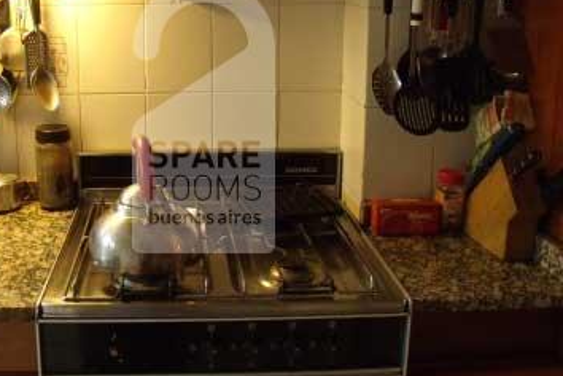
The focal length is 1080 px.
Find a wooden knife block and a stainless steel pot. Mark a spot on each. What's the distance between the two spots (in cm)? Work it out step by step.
Wooden knife block: at (506, 209), depth ≈ 183.4 cm
Stainless steel pot: at (140, 233), depth ≈ 175.1 cm
Difference in the image plane ≈ 61.9 cm
Depth difference = 183.4 - 175.1 = 8.3 cm
Distance = √(difference in the image plane² + depth difference²) = √(61.9² + 8.3²) = 62.5 cm
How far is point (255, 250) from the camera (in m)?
1.903
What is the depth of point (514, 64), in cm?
190.3
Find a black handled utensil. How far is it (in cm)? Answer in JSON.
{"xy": [412, 91], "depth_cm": 191.4}
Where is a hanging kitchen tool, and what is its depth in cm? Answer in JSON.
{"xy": [450, 59], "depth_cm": 191.7}
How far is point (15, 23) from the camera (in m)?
2.075
